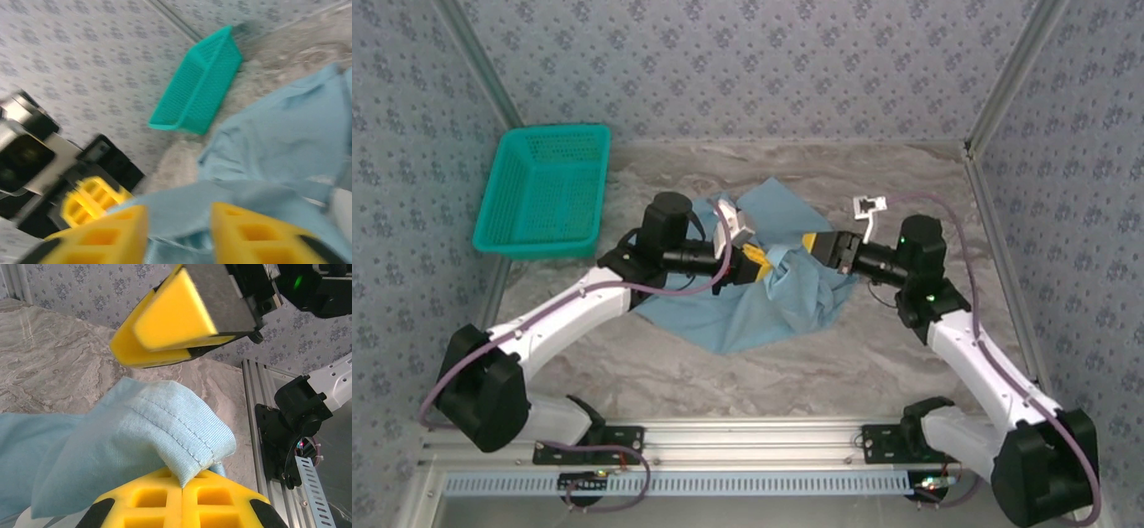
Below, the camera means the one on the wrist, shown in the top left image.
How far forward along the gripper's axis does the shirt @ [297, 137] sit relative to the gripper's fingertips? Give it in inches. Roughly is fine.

10 inches

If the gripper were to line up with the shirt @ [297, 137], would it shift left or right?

Right

